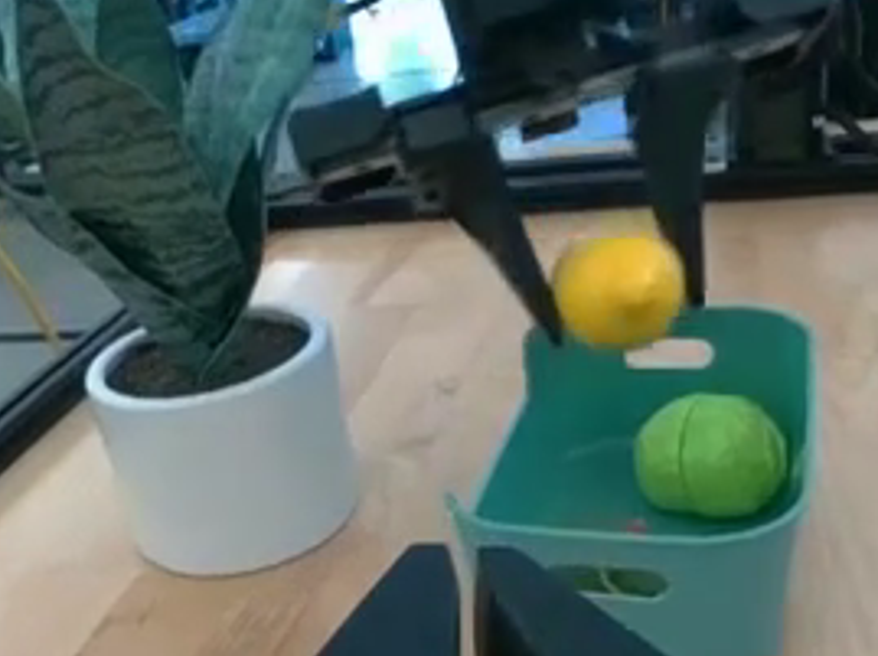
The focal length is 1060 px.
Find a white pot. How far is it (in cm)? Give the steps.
Pixel: (230, 458)
Opposite edges: (116, 468), (343, 420)
Size in the image = √((343 - 116)² + (468 - 420)²) = 232 px
Real size ≈ 8.6 cm
Depth = focal length × real size / size in the image = 1060 × 8.6 / 232 = 39.3 cm
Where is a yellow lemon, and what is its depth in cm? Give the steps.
Pixel: (621, 272)
Opposite edges: (556, 292), (683, 292)
Size in the image = 683 - 556 = 127 px
Real size ≈ 4.0 cm
Depth = focal length × real size / size in the image = 1060 × 4.0 / 127 = 33.4 cm
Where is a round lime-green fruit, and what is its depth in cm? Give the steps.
Pixel: (709, 445)
Opposite edges: (713, 396), (713, 517)
Size in the image = 517 - 396 = 121 px
Real size ≈ 4.2 cm
Depth = focal length × real size / size in the image = 1060 × 4.2 / 121 = 36.8 cm
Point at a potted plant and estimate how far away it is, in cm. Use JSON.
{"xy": [210, 390], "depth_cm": 39.4}
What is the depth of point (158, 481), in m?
0.38
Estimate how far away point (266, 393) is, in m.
0.38
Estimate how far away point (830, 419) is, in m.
0.43
